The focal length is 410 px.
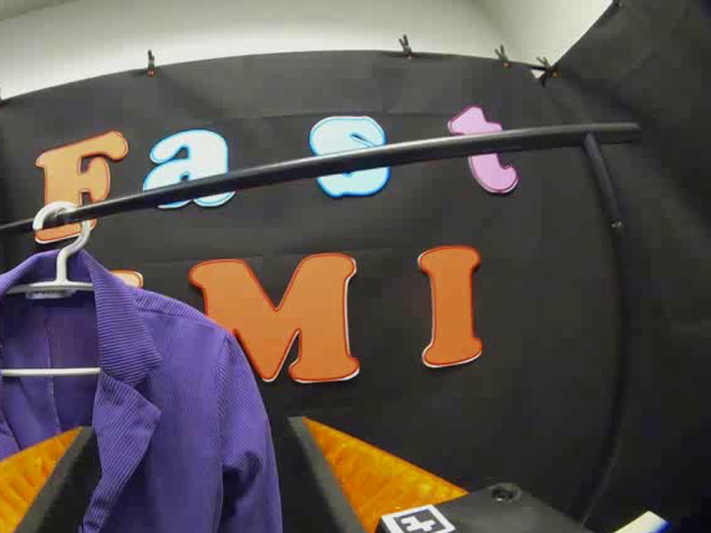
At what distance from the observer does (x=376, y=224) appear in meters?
0.94

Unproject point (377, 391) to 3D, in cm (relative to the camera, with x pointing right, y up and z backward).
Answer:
(6.9, -31.2, -87.2)

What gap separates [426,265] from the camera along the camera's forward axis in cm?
93.9

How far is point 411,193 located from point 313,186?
24.4cm

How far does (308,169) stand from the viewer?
30.9cm

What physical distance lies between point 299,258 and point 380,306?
0.22 meters

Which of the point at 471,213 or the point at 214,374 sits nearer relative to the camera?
the point at 214,374

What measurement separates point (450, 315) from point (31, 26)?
2.30m

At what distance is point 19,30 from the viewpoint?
1.14 m

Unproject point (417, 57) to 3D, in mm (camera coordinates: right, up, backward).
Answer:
(263, 709, -1103)

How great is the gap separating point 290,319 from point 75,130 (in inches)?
33.55

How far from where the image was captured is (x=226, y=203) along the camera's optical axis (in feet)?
2.90

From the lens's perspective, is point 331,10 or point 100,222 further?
point 331,10

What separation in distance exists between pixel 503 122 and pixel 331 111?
53.2 cm

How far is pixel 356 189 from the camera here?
94.3 cm

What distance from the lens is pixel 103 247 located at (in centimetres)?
81.0

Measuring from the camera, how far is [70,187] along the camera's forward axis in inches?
32.43

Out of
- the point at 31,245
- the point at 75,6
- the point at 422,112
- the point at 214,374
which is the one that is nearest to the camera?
the point at 214,374

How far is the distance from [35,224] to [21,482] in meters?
0.37

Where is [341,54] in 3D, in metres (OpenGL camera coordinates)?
(0.021, 0.707, -1.058)

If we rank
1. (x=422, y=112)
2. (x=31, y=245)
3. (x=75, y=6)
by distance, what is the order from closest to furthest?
(x=31, y=245), (x=422, y=112), (x=75, y=6)

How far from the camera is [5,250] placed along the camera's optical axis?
0.76 metres
